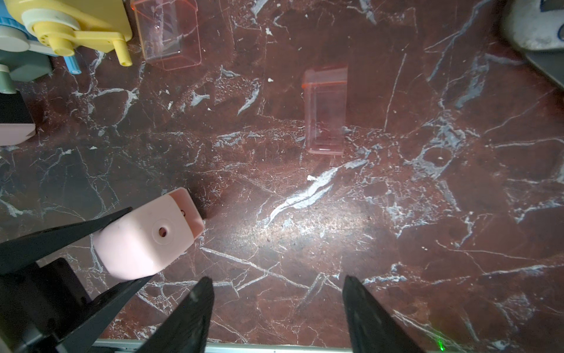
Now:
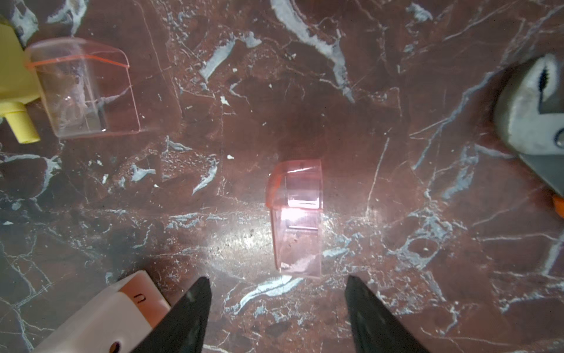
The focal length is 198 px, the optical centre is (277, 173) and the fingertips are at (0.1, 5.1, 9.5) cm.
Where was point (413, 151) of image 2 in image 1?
[427, 64]
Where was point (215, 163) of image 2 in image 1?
[258, 86]
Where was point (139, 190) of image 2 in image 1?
[195, 114]
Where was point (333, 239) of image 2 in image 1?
[354, 151]
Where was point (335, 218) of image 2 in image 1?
[356, 131]
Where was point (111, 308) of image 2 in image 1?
[162, 202]
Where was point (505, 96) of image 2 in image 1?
[510, 2]
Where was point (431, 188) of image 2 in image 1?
[445, 97]
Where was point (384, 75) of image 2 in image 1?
out of view
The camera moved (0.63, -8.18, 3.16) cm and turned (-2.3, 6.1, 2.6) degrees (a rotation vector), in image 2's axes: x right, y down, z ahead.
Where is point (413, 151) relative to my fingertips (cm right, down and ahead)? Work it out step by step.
Match in image 1: (427, 64)
Lens distortion: small
Corrected for the turn = (427, 64) rotated by (2.3, -6.1, -2.6) degrees = (394, 56)
Disparity in y = 56 − 151 = -95 px
Pixels from centre = 56 − 173 = -117 px
Depth = (focal length × move down − pixels from centre × move ahead) / disparity = (198 × (-8.18) − (-117) × 3.16) / (-95) = (-1619.64 − (-369.72)) / (-95) = -1249.92 / (-95) = 13.2 cm
Right of the camera = (x − centre x) × depth / focal length = (413 − 277) × 13.2 / 198 = 9.1 cm
Down from the camera = (y − centre y) × depth / focal length = (151 − 173) × 13.2 / 198 = -1.5 cm
From the fingertips = (right, down, depth) − fingertips = (9.1, -1.5, 13.2) − (0.1, 5.1, 9.5) = (9.0, -6.6, 3.7) cm
Between the fingers? no
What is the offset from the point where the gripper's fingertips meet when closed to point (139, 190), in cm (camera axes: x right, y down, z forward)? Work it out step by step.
Match in image 1: (195, 114)
Lens distortion: small, but non-square pixels can throw off triangulation
Estimated depth ≈ 18.0 cm
Right of the camera ≈ -12.5 cm
Down from the camera ≈ 1.4 cm
From the fingertips = (right, down, depth) − fingertips = (-12.5, 1.4, 18.0) − (0.1, 5.1, 9.5) = (-12.6, -3.7, 8.5) cm
Between the fingers? no
